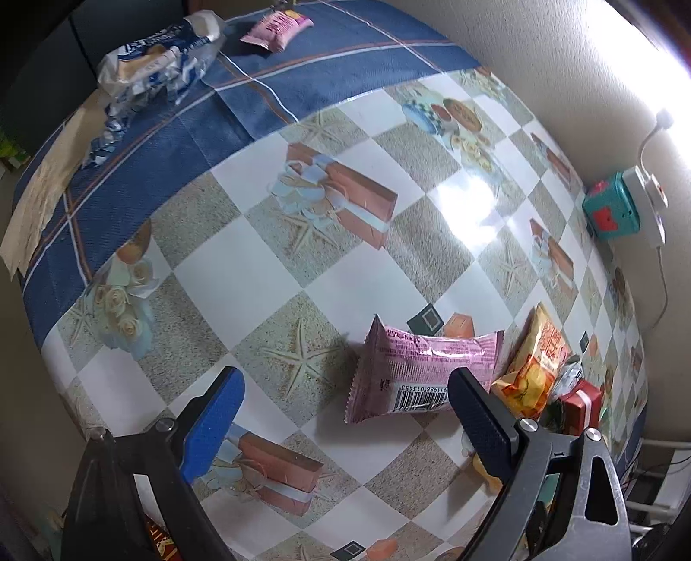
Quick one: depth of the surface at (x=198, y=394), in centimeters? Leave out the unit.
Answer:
14.3
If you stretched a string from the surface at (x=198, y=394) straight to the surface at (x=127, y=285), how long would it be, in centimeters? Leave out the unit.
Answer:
9.2
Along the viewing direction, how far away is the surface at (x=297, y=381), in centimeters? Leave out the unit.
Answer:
15.8
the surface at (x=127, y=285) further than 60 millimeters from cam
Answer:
yes
